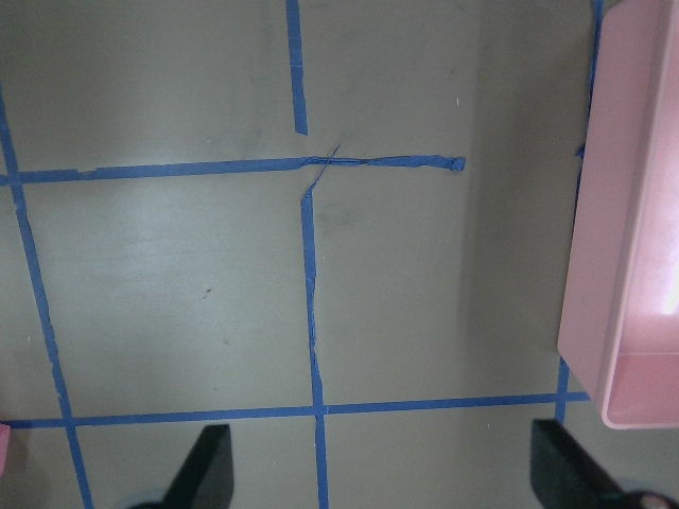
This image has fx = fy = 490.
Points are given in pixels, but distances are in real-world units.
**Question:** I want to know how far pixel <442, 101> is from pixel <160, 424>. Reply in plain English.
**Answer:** roughly 398 mm

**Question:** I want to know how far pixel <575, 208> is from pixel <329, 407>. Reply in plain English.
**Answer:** roughly 291 mm

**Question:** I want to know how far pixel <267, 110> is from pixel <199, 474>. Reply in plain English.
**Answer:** roughly 331 mm

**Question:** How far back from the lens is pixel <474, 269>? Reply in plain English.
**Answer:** Approximately 442 mm.

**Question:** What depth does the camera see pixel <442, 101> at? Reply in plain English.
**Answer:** Its depth is about 400 mm.

